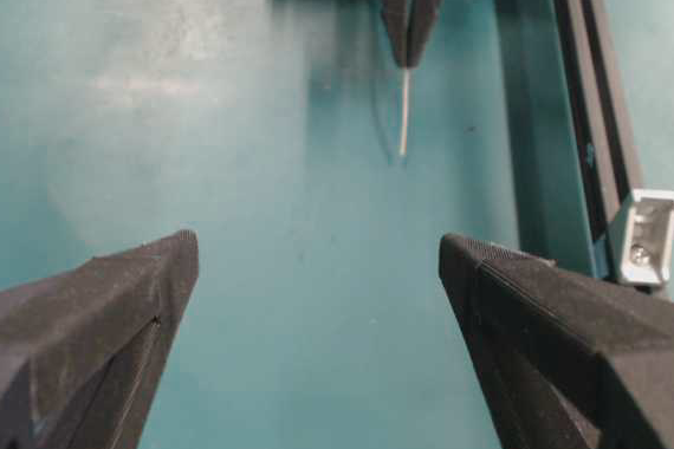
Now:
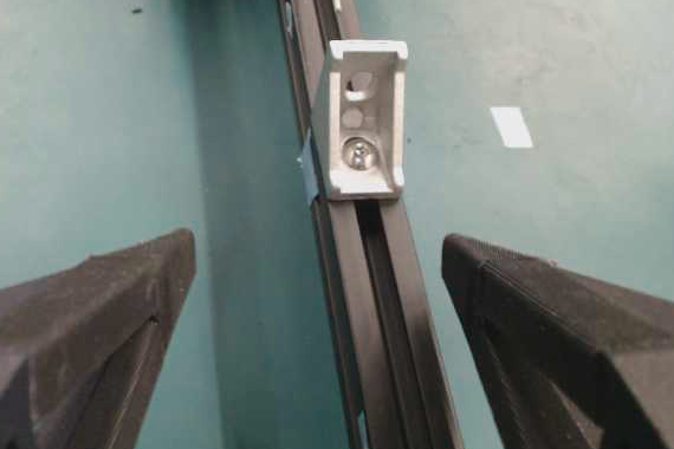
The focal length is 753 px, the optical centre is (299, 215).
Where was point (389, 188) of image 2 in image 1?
[658, 280]
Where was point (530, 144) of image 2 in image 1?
out of view
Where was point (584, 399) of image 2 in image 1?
on the gripper
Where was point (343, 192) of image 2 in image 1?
[629, 280]
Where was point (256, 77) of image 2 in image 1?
[553, 182]
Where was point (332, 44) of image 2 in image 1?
[634, 191]
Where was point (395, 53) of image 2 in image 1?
[673, 200]
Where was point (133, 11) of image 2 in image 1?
[469, 127]
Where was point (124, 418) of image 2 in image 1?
on the gripper
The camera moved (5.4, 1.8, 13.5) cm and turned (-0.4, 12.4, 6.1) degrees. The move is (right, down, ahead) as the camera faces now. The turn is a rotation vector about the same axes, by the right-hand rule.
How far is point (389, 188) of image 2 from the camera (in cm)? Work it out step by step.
Match in image 1: (658, 280)
Lens distortion: small
Without the rotation = (658, 280) rotated by (0.4, -12.4, -6.1) degrees = (478, 243)
Disparity in x = 478 - 389 = 89 px
Pixels from centre = 478 - 299 = 179 px
Depth = (focal length * move right - pixels from centre * move ahead) / disparity = (753 * 5.4 - 179 * 13.5) / 89 = (4066.2 - 2416.5) / 89 = 1649.7 / 89 = 18.5 cm
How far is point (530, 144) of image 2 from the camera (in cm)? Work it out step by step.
Match in image 1: out of view, so can't triangulate
Depth ≈ 25.3 cm
